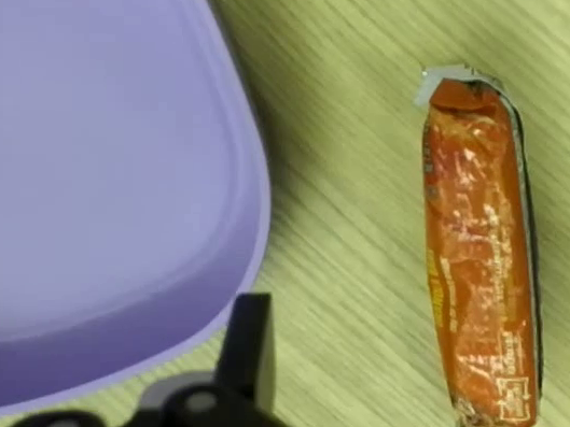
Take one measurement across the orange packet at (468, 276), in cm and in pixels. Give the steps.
Actual span ~ 3.0 cm
Edge pixels: (427, 279), (535, 272)
Span in the image = sqrt((535 - 427)**2 + (279 - 272)**2) = 108 px
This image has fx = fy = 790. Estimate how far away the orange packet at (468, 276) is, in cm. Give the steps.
Depth = focal length * actual span / span in the image = 790 * 3.0 / 108 = 21.9 cm
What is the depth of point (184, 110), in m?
0.25
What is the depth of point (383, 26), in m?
0.23
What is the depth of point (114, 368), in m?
0.25
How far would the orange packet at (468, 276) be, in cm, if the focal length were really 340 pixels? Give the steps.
Depth = focal length * actual span / span in the image = 340 * 3.0 / 108 = 9.4 cm
